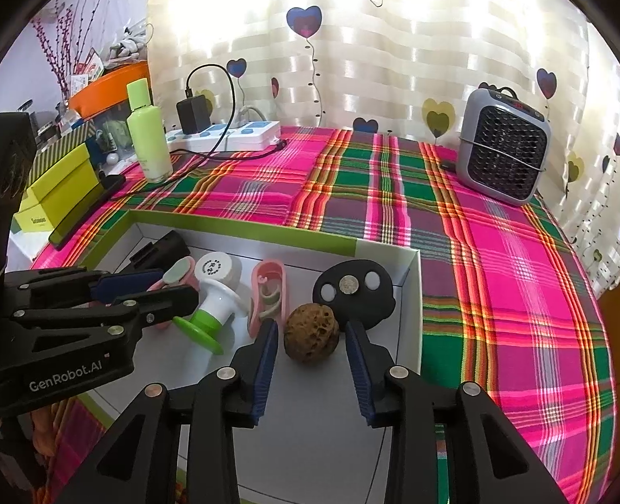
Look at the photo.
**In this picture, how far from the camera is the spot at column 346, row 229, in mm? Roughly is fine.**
Around 199 mm.

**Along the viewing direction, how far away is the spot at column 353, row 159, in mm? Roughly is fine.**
Around 299 mm.

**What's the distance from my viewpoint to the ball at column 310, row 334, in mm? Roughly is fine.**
Around 109 mm.

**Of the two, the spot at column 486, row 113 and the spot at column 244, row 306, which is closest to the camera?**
The spot at column 244, row 306.

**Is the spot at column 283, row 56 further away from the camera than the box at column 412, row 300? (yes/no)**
Yes.

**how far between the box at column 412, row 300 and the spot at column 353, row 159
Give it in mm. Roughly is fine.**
Around 228 mm.

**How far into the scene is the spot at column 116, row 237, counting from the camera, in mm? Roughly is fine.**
Around 170 mm.

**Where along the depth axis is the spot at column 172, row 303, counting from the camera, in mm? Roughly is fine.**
Around 115 mm.

